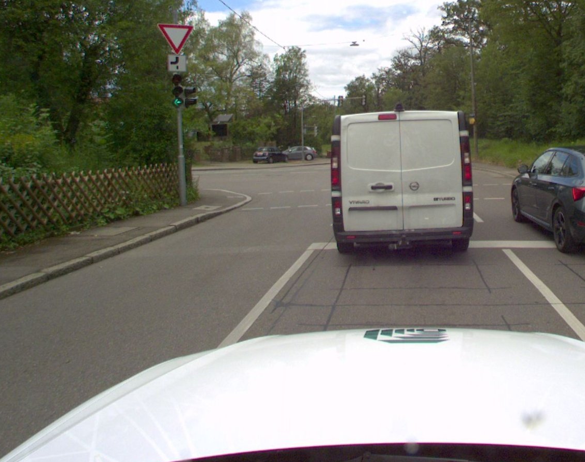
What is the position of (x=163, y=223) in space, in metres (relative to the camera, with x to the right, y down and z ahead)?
(-2.38, -0.21, 10.60)

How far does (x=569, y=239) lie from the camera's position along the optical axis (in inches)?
240

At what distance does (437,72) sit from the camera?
59152mm

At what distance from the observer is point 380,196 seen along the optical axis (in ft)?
20.0

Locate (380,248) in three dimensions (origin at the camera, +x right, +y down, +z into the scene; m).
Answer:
(1.10, 0.21, 6.13)

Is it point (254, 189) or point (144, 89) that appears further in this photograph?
point (254, 189)

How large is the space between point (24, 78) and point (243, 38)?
51809mm

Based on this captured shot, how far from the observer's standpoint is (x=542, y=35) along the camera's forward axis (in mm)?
26691

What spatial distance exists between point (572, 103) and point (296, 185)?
15.1 meters

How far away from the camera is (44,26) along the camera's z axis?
11945 millimetres

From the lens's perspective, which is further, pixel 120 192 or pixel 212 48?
pixel 212 48

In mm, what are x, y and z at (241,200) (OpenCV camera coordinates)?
(-1282, -857, 14494)

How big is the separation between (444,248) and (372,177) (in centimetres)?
138

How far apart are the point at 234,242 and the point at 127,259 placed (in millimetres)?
1548

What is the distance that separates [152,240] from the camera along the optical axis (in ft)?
31.0

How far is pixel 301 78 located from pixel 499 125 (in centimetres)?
3281

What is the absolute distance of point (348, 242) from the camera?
620 centimetres

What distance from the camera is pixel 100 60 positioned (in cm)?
1396

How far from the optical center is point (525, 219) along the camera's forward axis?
28.4 ft

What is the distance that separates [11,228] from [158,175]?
184 inches

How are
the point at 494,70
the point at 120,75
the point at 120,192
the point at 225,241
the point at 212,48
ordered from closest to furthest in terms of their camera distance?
1. the point at 225,241
2. the point at 120,192
3. the point at 120,75
4. the point at 494,70
5. the point at 212,48

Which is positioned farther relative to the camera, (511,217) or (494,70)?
(494,70)

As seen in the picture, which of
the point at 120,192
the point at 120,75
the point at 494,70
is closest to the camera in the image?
the point at 120,192
